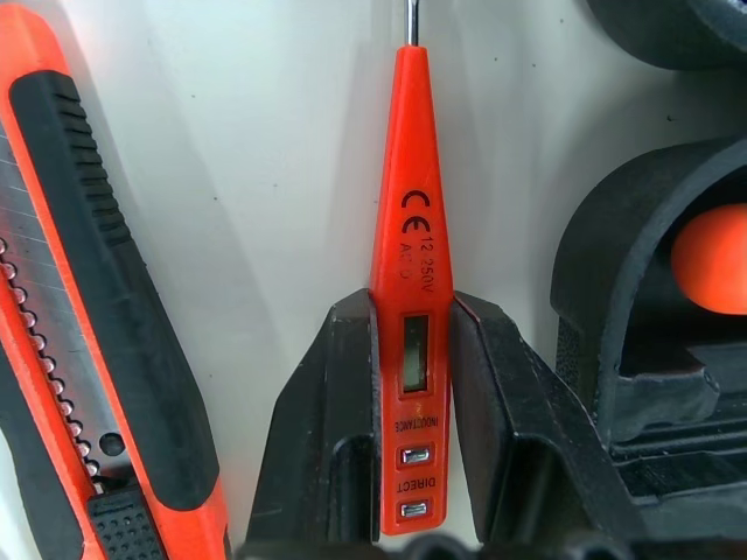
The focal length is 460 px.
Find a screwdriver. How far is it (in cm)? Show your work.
Pixel: (411, 288)
Opposite edges: (371, 269), (449, 265)
Size in the image = √((449 − 371)² + (269 − 265)²) = 78 px
True size ≈ 1.5 cm
Distance = focal length × true size ÷ size in the image = 460 × 1.5 ÷ 78 = 8.8 cm
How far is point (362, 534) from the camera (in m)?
0.06
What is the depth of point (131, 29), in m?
0.08
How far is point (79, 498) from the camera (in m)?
0.09
